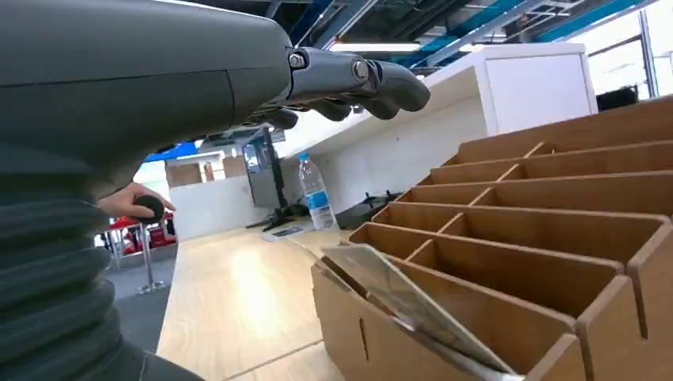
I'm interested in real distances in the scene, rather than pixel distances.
(1) How far from the spot at (419, 271) is the spot at (481, 271)?
Solution: A straight line from the spot at (481, 271) to the spot at (419, 271) would be 2.7 cm long.
(2) What's the range from the camera to the spot at (499, 300)?
Solution: From the viewpoint of this photo, the spot at (499, 300) is 11.5 cm away.
(3) Give me the depth of the spot at (568, 95).
Solution: In camera coordinates, the spot at (568, 95) has a depth of 44.1 cm.
